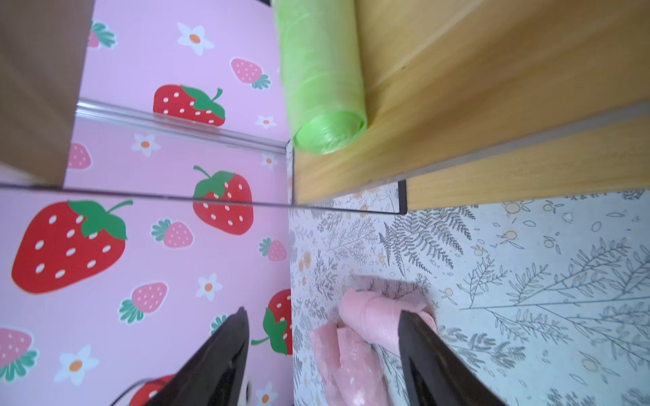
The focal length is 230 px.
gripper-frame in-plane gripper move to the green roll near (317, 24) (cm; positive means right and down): -0.3, -11.2
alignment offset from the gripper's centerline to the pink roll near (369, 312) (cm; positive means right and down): 6.3, 17.3
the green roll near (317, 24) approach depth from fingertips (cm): 9.1
